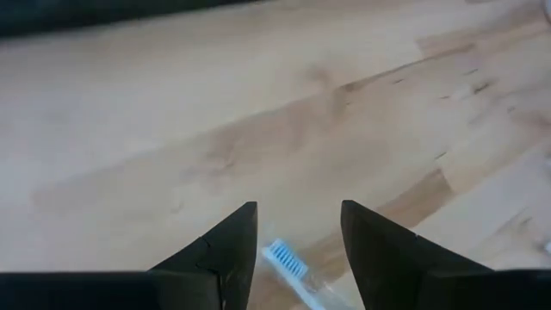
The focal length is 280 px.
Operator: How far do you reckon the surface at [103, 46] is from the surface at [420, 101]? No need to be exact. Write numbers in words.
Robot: twenty-seven centimetres
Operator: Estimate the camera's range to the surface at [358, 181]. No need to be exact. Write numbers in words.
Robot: twenty-two centimetres
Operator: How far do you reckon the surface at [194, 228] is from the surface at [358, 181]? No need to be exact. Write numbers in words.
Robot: thirteen centimetres
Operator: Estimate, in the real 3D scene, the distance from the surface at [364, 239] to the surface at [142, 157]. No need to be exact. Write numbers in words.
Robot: fifteen centimetres
